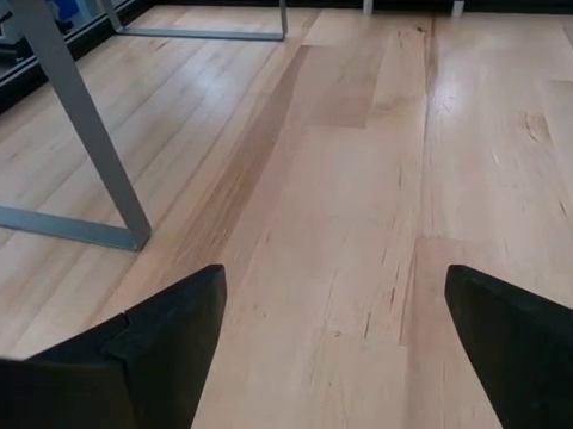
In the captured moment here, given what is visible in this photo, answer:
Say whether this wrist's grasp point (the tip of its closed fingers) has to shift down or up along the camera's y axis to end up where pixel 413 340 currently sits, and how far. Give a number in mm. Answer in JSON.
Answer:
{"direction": "down", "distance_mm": 41}

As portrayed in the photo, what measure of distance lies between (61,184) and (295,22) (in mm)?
335

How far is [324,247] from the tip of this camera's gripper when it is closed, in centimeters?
11.9

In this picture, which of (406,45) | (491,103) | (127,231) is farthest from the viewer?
(406,45)

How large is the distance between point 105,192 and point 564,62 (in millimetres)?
423

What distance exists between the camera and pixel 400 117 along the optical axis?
31.5 cm

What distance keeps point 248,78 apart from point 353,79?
0.10m

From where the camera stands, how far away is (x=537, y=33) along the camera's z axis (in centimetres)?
40.3

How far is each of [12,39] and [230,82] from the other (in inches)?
107.26

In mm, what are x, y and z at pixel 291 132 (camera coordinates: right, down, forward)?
(5, -66, 313)

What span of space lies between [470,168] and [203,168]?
0.19 m

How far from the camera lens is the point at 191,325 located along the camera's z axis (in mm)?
82

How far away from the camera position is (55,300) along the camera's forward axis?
218mm

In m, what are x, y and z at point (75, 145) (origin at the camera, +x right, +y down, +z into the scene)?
(-0.174, -0.057, 0.326)

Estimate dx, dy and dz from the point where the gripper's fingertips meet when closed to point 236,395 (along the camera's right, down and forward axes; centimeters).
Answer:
(-3.7, 6.1, 6.4)

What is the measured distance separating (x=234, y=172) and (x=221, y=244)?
6.8 centimetres

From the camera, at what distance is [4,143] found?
13.30 inches

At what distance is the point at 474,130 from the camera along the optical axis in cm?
29.5

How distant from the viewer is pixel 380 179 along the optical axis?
265 millimetres

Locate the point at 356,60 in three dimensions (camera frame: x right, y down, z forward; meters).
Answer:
(0.072, -0.158, 0.393)

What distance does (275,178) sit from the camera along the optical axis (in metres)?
0.28

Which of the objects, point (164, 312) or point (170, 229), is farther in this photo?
point (170, 229)

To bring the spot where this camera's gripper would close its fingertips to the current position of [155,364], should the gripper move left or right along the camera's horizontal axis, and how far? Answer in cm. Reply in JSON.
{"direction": "left", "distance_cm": 3.8}

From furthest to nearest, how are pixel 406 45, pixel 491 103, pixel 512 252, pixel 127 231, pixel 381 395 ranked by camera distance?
pixel 406 45 → pixel 491 103 → pixel 127 231 → pixel 512 252 → pixel 381 395

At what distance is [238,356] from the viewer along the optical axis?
0.19m

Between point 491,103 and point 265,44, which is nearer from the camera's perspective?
point 491,103

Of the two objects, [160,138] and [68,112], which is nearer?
[68,112]
